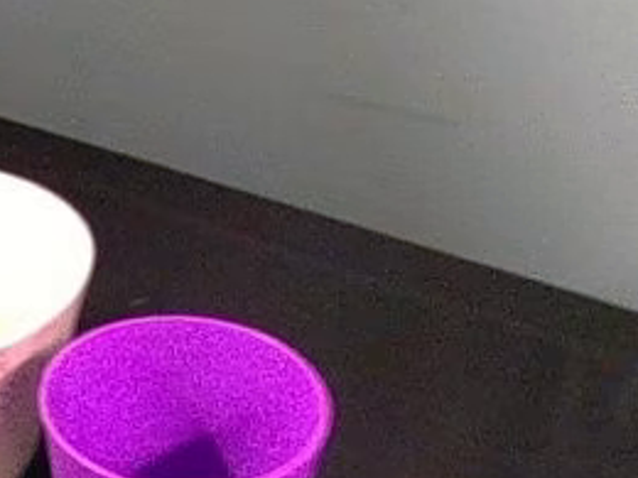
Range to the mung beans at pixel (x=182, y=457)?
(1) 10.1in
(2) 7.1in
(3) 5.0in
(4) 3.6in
1
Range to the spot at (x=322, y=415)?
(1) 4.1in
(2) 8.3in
2
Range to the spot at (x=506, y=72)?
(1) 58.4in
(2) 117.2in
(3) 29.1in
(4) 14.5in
3
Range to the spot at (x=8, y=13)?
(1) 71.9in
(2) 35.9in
2
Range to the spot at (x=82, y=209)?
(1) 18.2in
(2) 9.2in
1
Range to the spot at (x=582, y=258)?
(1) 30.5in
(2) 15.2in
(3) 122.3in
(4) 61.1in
1
